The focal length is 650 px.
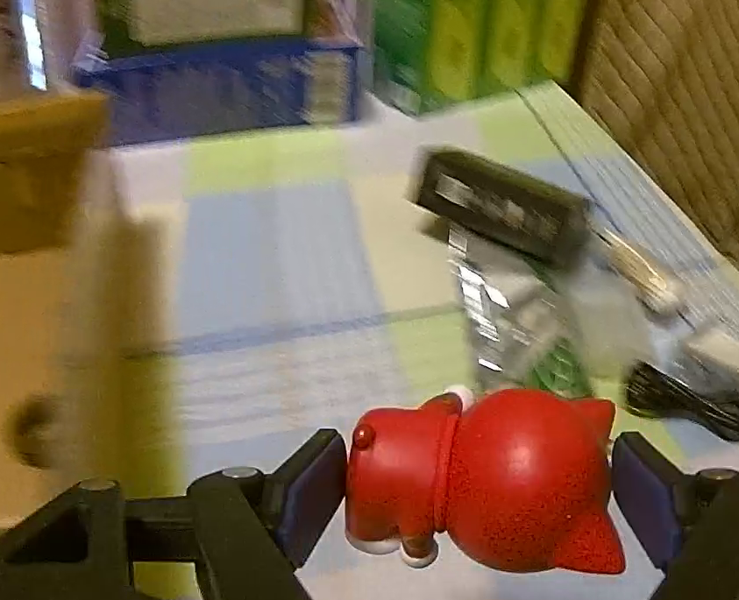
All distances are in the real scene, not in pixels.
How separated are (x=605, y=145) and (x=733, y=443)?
38.5 centimetres

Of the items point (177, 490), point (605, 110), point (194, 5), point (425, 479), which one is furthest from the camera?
point (605, 110)

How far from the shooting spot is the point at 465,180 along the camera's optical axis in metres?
0.481

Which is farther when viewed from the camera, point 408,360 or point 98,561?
point 408,360

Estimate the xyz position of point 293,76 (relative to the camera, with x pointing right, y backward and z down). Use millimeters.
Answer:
(-78, -602, -213)

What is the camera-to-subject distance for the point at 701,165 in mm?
948

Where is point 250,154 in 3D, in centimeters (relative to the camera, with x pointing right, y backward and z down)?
(-11.6, -60.7, -13.6)

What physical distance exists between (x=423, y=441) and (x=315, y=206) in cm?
42.3

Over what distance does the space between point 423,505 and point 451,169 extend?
14.78 inches

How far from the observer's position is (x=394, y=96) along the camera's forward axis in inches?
26.86

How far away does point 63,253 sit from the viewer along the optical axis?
0.492m

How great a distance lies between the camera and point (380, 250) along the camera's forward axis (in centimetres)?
51.4

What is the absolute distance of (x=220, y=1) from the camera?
535 millimetres

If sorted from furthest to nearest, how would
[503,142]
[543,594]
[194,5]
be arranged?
[503,142], [194,5], [543,594]

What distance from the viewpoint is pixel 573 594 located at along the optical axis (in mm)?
307

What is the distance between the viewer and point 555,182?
59.7cm

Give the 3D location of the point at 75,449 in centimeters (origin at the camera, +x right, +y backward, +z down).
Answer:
(-12.3, -24.6, 6.1)

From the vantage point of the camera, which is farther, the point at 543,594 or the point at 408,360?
the point at 408,360

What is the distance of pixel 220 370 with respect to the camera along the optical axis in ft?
1.382

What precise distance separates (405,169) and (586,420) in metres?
0.480

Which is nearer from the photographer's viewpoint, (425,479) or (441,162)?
(425,479)

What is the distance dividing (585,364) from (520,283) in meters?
0.071

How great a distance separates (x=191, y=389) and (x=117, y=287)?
85 millimetres
